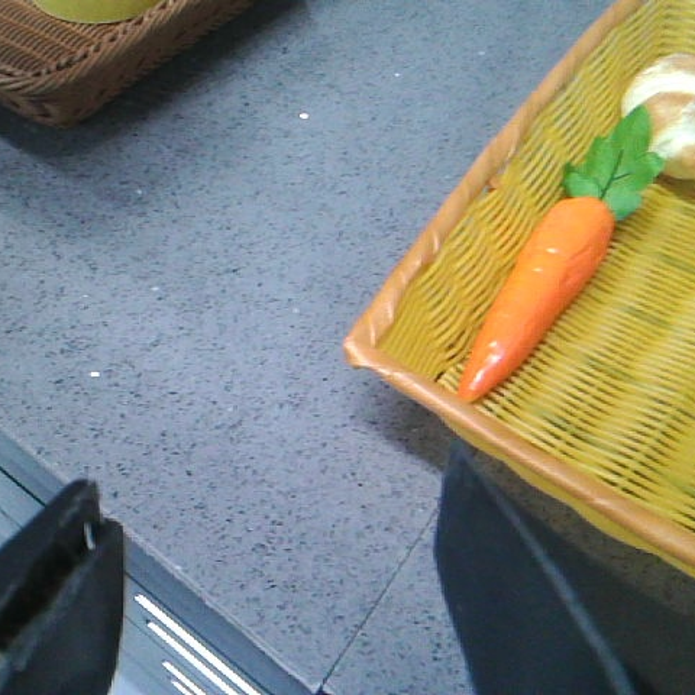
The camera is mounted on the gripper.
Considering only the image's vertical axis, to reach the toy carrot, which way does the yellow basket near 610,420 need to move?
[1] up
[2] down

[1]

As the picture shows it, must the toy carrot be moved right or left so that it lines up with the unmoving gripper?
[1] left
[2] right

[1]

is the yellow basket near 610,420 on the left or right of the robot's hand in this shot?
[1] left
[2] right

[2]

